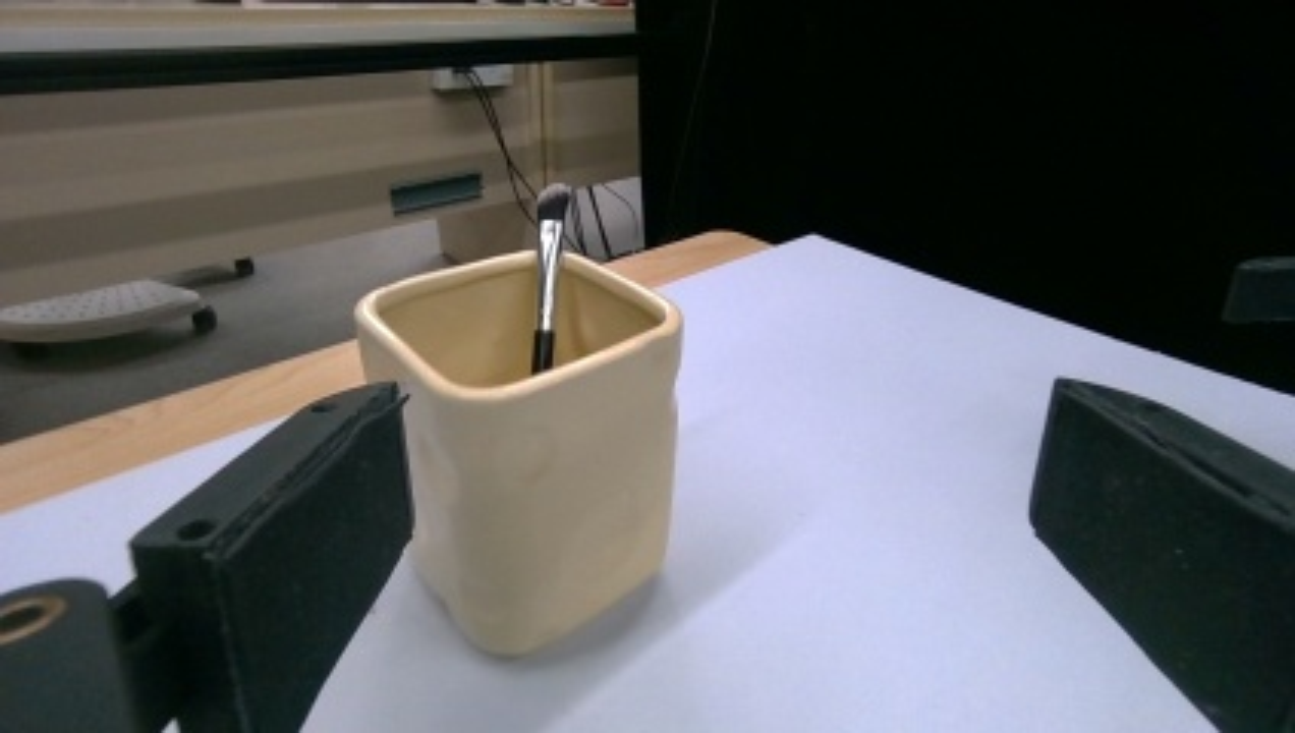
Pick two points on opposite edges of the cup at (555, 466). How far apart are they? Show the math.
True span: about 13.0 cm
Opposite edges: (500, 257), (595, 618)
Span in pixels = sqrt((595 - 500)^2 + (618 - 257)^2) = 373 px
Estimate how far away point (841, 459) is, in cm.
32.0
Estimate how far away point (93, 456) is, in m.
0.329
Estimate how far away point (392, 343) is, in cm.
18.1
